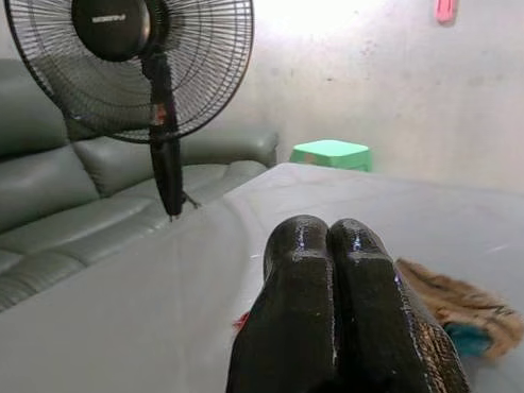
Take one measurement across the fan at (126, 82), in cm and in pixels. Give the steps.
Real span ≈ 35.3 cm
Opposite edges: (37, 82), (239, 82)
Apparent span = 239 − 37 = 202 px
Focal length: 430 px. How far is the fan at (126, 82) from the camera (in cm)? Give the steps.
Depth = focal length × real span / apparent span = 430 × 35.3 / 202 = 75.1 cm
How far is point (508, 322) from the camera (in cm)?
30.5
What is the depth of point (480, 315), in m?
0.32
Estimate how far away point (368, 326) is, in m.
0.06
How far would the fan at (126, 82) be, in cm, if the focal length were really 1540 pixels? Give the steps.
Depth = focal length × real span / apparent span = 1540 × 35.3 / 202 = 269.1 cm
